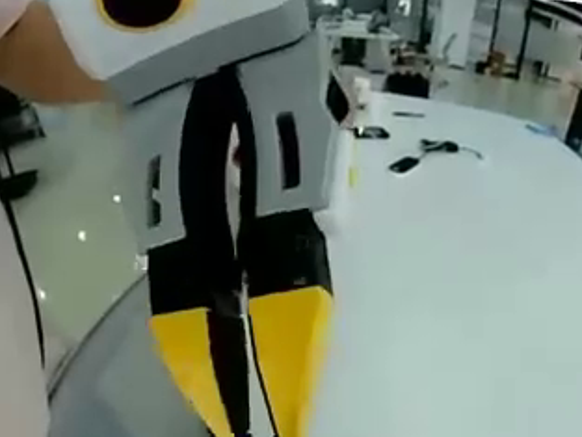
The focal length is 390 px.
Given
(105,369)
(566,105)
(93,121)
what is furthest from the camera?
(566,105)

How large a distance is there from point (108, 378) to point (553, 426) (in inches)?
20.79

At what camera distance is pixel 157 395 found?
348 mm

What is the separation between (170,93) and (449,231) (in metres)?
0.704

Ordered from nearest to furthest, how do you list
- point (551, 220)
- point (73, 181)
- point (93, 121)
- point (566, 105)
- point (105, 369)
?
point (105, 369)
point (551, 220)
point (73, 181)
point (93, 121)
point (566, 105)

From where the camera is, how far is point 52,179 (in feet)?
9.676

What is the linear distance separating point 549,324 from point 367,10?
6565 mm

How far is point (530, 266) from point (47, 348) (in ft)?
2.564

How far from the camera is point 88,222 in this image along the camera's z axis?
2391mm

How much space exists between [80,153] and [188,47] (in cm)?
387.4

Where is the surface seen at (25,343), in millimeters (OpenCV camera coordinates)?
(-185, 76, 215)

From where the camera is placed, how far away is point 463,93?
5.109 metres

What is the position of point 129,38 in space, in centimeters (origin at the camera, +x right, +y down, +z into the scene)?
(-5.0, -5.9, 10.7)

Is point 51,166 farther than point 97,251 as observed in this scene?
Yes

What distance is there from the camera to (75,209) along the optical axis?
2531mm

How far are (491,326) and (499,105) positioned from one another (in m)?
5.470

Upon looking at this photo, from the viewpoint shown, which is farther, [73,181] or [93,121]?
[93,121]

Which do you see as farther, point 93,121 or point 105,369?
point 93,121

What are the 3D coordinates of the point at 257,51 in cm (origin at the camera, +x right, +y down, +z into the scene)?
(-1.2, -5.8, 12.6)

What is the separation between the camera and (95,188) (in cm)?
278.6

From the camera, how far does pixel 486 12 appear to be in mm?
5267

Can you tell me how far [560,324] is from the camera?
1.734 feet

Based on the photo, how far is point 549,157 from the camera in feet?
4.042
